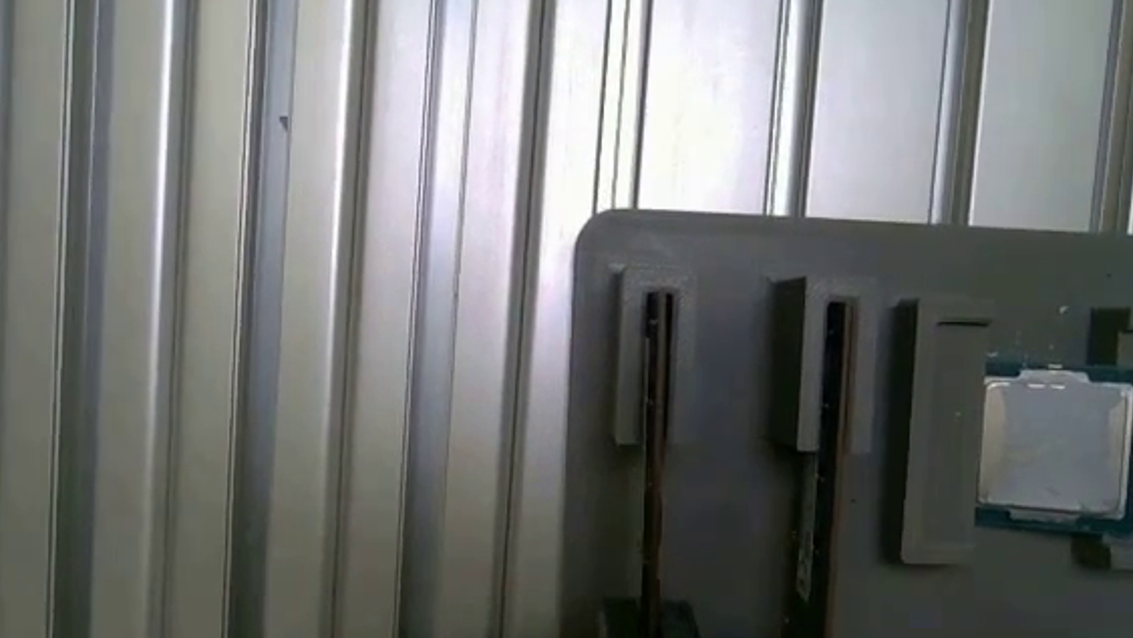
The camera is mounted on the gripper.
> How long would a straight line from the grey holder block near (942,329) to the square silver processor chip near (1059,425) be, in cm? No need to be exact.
3 cm
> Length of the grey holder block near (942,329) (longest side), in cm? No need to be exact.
6 cm
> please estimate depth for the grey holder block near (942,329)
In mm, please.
171 mm
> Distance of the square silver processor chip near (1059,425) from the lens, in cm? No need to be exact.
17 cm
